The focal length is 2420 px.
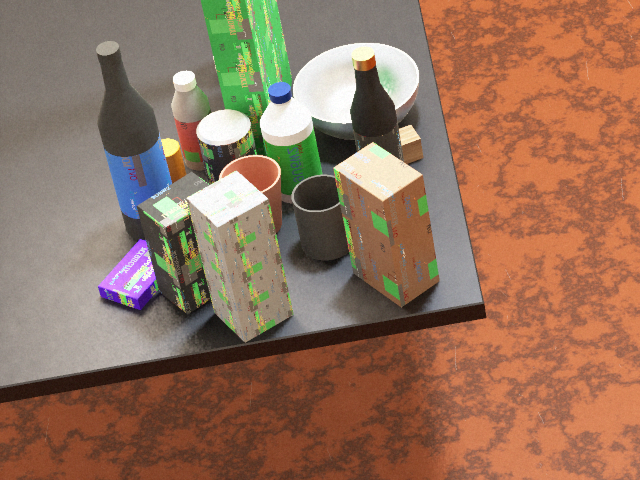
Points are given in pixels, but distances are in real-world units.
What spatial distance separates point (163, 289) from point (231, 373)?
880 millimetres

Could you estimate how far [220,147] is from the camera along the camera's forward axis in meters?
3.229

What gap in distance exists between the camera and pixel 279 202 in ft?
10.539

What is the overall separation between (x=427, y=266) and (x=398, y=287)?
0.163 feet

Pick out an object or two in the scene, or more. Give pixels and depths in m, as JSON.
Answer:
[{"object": "box", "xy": [131, 279], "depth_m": 3.183}]

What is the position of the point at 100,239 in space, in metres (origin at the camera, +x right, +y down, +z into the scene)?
(-0.298, -0.001, 3.284)

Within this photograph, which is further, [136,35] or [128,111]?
[136,35]

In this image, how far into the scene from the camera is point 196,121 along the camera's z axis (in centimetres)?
330.4

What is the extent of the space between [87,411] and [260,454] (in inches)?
12.79

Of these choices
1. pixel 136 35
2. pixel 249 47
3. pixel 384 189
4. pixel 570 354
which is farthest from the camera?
pixel 570 354

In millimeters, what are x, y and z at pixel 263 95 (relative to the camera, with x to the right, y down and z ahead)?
(-76, -195, 3260)

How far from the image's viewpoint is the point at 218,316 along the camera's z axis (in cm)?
313.3

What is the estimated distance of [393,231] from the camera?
301.5 centimetres

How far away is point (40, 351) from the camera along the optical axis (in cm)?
313.7

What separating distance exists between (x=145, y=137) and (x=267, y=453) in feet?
2.894

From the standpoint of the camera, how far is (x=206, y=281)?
314.0 cm

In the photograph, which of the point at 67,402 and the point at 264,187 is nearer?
the point at 264,187

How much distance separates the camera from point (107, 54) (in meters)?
3.085
